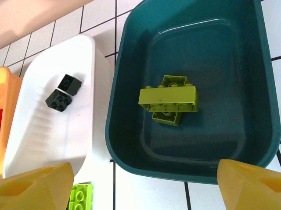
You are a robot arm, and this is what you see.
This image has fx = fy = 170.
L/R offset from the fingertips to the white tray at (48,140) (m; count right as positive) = -0.172
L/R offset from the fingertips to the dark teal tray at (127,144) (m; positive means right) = -0.019
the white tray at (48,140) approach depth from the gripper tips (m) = 0.188
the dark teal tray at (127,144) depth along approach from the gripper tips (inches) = 4.2
